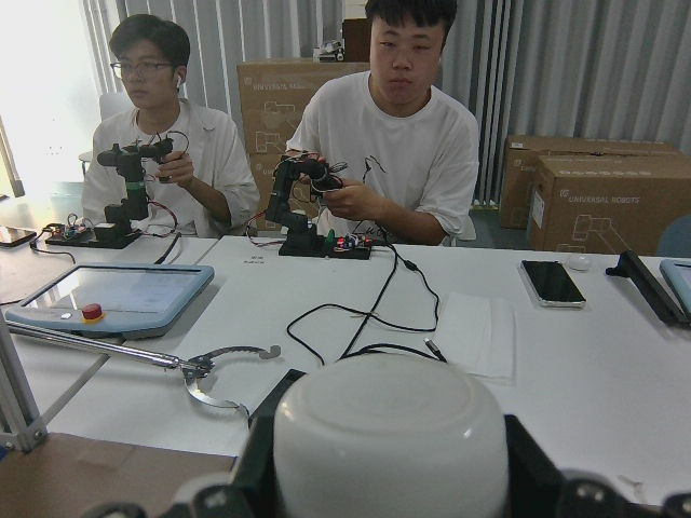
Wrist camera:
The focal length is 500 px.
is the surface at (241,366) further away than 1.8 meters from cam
no
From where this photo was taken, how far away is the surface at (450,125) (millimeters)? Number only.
1316
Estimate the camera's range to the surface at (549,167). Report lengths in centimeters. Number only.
254.8
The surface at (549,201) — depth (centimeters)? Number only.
249.2
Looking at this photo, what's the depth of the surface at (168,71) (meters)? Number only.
1.413
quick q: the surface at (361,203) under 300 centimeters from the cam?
yes
